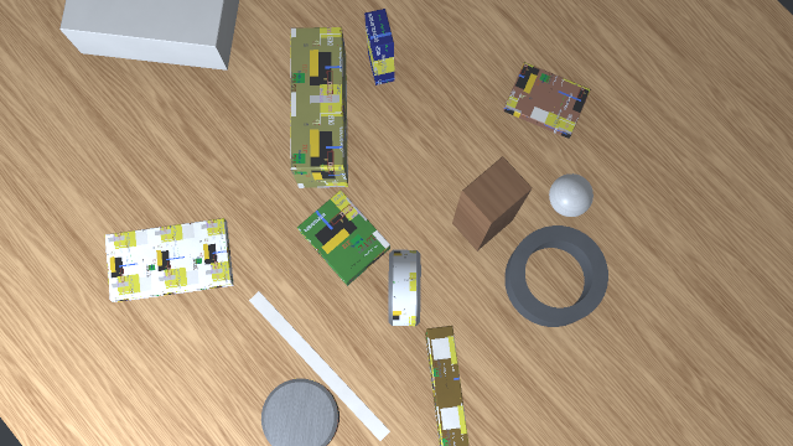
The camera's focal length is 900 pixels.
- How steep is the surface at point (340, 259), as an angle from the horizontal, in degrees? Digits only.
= 0
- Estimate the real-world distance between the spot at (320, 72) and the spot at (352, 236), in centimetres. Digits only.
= 18.9
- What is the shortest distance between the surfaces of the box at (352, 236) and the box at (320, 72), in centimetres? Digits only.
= 0.9
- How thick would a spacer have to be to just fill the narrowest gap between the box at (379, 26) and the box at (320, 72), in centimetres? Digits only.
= 2.7
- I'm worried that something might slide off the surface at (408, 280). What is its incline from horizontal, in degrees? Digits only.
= 3
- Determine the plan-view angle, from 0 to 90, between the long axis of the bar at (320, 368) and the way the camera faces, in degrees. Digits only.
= 43
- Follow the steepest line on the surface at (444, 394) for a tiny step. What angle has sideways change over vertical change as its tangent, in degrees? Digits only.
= 90
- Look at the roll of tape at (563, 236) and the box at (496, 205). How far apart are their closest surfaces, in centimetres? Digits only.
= 2.7
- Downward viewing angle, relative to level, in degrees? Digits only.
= 78
